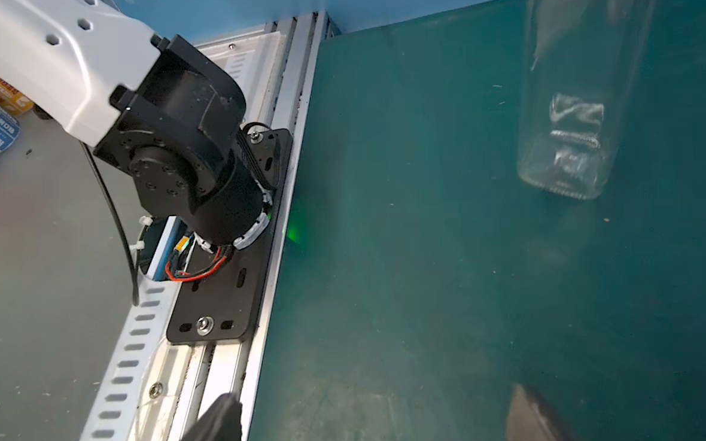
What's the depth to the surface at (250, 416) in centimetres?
28.3

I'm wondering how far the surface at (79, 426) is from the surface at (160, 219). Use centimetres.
17.1

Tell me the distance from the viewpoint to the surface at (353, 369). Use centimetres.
27.9

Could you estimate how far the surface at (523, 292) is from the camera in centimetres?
27.2

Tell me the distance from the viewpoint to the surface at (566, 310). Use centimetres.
25.7

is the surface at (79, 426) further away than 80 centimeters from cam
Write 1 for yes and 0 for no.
0

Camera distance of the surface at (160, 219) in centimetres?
40.8

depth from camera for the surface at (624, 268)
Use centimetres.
26.0

